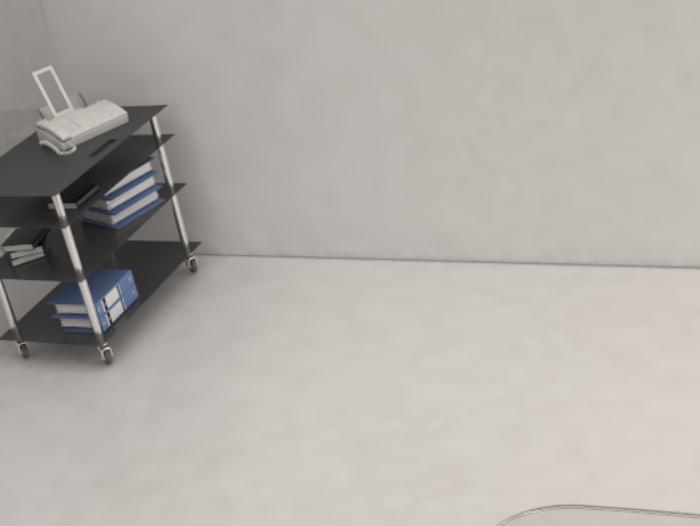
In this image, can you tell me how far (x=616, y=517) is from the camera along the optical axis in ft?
8.94

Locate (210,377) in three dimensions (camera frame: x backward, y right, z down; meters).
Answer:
(-4.96, -0.59, 0.49)

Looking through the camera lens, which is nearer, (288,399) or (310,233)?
(288,399)

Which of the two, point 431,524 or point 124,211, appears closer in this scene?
point 431,524

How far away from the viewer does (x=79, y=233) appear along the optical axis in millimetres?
5399

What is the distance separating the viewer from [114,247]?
519 centimetres

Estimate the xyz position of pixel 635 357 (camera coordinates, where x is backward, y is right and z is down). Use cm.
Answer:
(-460, 110, 37)

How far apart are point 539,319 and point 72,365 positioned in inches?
81.8

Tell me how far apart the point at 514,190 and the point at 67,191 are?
6.43 feet

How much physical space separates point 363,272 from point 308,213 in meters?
0.41

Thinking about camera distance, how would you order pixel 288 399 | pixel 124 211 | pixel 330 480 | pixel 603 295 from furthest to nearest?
pixel 124 211
pixel 603 295
pixel 288 399
pixel 330 480

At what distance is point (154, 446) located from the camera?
4.57 metres

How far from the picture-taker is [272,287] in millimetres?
5612

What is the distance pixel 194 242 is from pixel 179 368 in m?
0.98

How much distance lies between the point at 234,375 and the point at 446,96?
151 centimetres

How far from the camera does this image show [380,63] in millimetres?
5200

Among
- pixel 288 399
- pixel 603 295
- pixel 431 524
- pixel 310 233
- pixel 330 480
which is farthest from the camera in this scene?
pixel 310 233

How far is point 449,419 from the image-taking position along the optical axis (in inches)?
174

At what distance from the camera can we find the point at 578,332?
15.8 ft

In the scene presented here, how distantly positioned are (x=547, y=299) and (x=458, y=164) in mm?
728

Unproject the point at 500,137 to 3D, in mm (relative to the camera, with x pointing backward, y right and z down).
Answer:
(-5170, 645, -538)

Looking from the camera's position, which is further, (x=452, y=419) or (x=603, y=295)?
(x=603, y=295)

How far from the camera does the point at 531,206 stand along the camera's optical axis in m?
5.28
